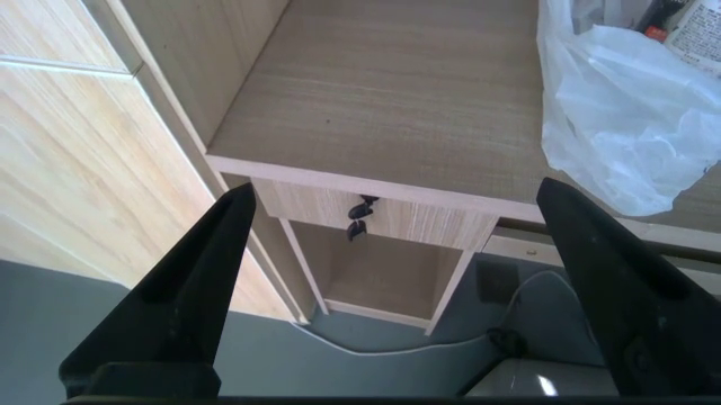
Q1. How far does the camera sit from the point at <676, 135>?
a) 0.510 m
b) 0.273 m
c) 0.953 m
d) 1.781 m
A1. b

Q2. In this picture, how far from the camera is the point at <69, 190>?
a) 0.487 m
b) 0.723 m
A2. a

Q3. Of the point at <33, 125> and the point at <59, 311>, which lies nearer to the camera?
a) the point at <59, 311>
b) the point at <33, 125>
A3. b

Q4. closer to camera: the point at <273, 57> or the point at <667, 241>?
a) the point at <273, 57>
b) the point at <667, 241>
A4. b

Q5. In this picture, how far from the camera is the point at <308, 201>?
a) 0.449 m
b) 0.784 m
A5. a

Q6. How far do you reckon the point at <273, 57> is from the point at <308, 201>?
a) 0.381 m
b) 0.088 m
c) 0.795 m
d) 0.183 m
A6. d

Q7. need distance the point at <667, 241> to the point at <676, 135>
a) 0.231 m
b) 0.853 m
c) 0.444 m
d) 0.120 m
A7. d

